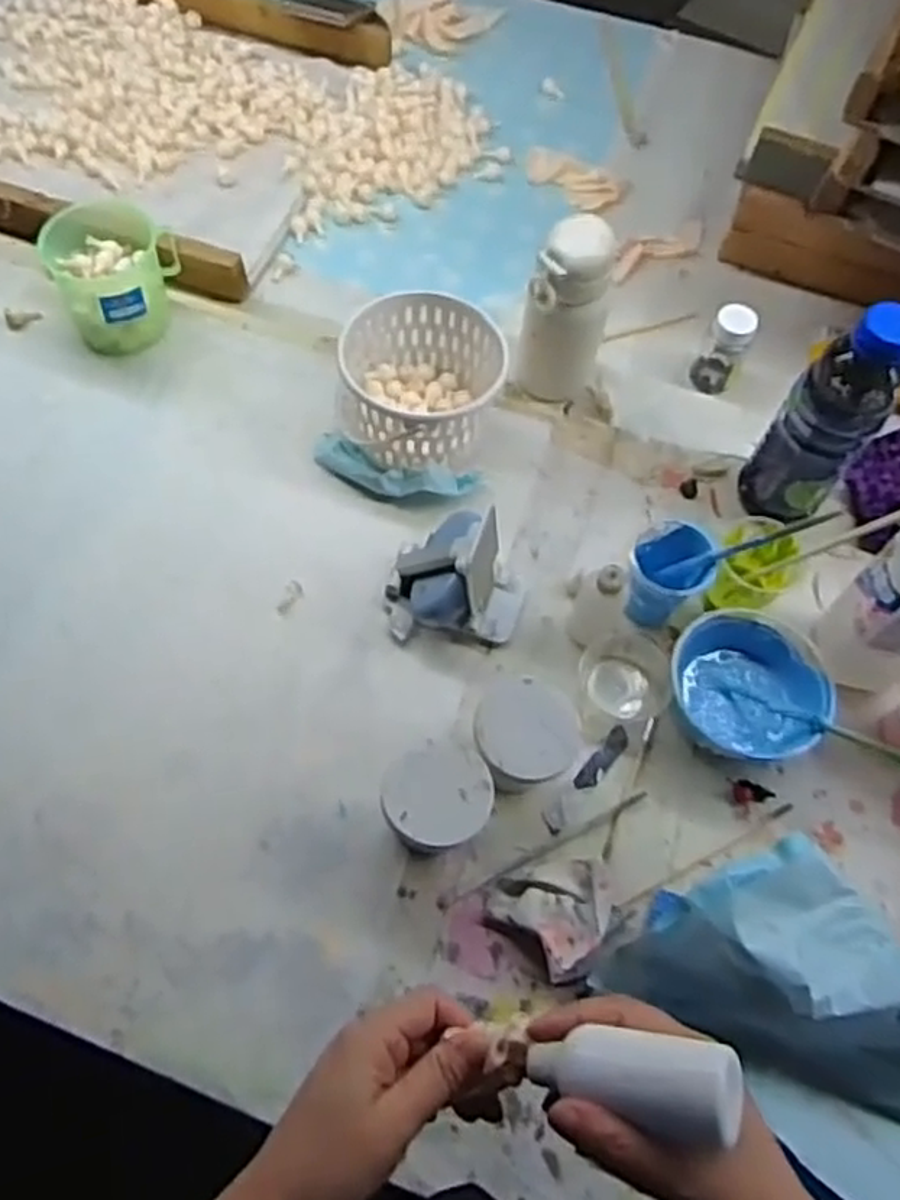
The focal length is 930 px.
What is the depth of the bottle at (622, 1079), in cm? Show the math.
Opposite edges: (525, 1069), (744, 1101)
Physical span ≈ 9.1 cm
Apparent span = √((744 − 525)² + (1101 − 1069)²) = 221 px
Distance = focal length × physical span / apparent span = 930 × 9.1 / 221 = 38.3 cm
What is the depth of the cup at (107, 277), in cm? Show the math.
Opposite edges: (107, 200), (107, 355)
Physical span ≈ 14.3 cm
Apparent span = 355 − 200 = 155 px
Distance = focal length × physical span / apparent span = 930 × 14.3 / 155 = 85.8 cm
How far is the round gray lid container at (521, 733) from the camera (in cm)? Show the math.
Opposite edges: (519, 675), (519, 792)
Physical span ≈ 8.5 cm
Apparent span = 792 − 675 = 117 px
Distance = focal length × physical span / apparent span = 930 × 8.5 / 117 = 67.6 cm
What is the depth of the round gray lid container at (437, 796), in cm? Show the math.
Opposite edges: (379, 795), (495, 795)
Physical span ≈ 8.1 cm
Apparent span = 495 − 379 = 116 px
Distance = focal length × physical span / apparent span = 930 × 8.1 / 116 = 64.9 cm
